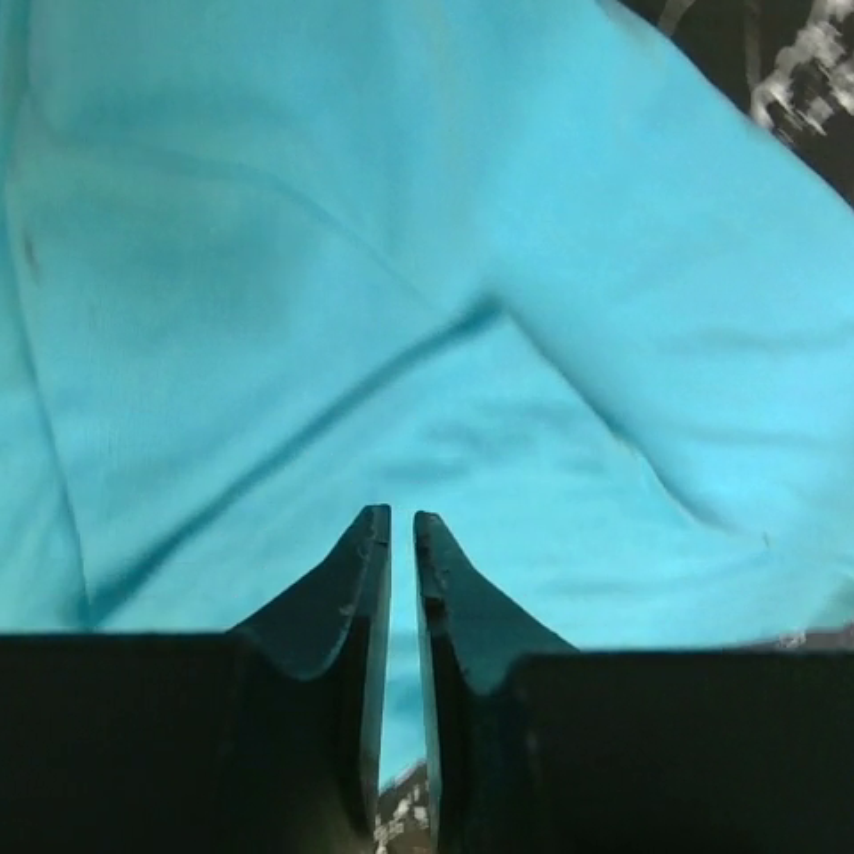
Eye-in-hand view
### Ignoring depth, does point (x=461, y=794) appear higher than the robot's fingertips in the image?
No

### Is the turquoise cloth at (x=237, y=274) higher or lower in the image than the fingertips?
Higher

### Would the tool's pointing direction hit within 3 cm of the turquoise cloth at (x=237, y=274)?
No

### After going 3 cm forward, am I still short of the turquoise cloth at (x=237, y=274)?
Yes

